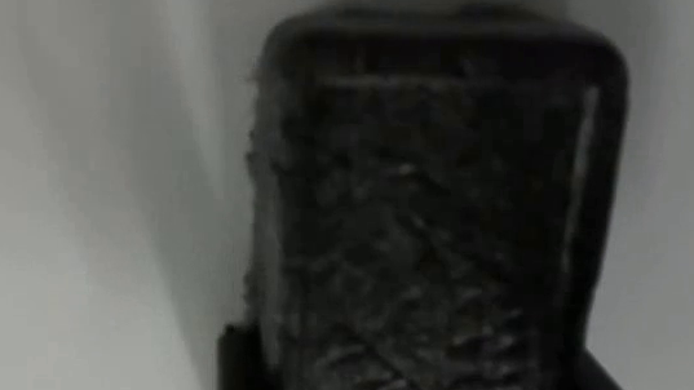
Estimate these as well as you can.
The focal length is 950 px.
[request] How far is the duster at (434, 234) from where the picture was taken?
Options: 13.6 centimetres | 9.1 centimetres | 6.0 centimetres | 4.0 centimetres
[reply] 13.6 centimetres
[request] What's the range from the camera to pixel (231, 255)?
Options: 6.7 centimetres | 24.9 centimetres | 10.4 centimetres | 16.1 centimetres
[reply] 16.1 centimetres
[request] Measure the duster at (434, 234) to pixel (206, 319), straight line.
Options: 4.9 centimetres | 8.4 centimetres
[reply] 4.9 centimetres
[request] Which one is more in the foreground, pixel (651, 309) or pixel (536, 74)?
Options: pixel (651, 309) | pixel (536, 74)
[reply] pixel (536, 74)
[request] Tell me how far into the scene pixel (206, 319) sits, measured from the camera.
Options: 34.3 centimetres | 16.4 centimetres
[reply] 16.4 centimetres
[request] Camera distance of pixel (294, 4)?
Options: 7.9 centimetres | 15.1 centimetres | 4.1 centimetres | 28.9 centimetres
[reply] 15.1 centimetres
